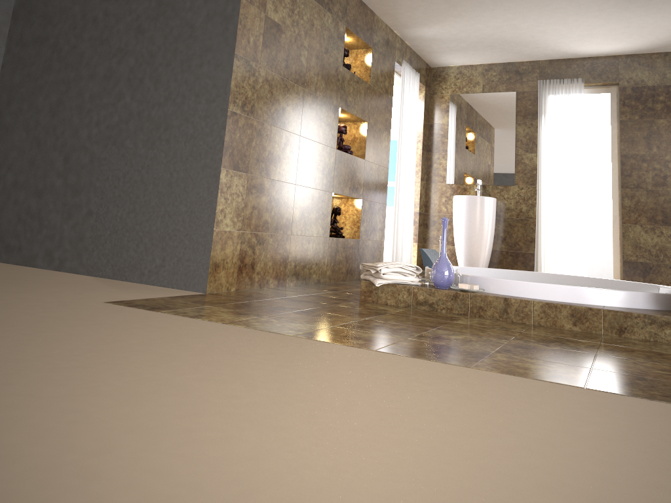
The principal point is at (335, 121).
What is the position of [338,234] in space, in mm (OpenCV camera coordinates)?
(25, 955, 4764)

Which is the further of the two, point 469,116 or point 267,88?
point 469,116

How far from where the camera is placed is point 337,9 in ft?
15.5

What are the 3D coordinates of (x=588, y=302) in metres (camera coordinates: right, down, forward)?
(1.35, 0.97, 3.02)

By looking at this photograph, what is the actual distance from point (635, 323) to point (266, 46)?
2.64 meters

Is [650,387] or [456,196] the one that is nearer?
[650,387]

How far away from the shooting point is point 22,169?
4.16m

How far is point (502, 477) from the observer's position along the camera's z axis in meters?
0.97

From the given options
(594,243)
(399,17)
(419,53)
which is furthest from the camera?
(594,243)

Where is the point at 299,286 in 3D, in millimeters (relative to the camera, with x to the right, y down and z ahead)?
(-255, 1179, 4039)

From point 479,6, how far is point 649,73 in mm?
2176

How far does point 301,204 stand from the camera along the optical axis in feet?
13.6

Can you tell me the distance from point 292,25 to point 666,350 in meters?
2.92

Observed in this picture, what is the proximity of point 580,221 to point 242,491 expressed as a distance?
569 centimetres

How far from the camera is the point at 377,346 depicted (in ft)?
6.70

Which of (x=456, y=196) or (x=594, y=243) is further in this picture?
(x=594, y=243)

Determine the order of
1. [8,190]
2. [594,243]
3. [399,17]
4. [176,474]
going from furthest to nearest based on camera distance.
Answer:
1. [594,243]
2. [399,17]
3. [8,190]
4. [176,474]

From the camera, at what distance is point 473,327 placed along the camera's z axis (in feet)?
8.83

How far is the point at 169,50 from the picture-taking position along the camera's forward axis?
12.3ft

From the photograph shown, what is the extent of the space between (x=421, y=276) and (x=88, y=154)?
7.79ft

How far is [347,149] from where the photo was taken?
16.2ft

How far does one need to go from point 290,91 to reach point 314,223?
1045mm

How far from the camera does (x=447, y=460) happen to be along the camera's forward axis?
1.02 metres
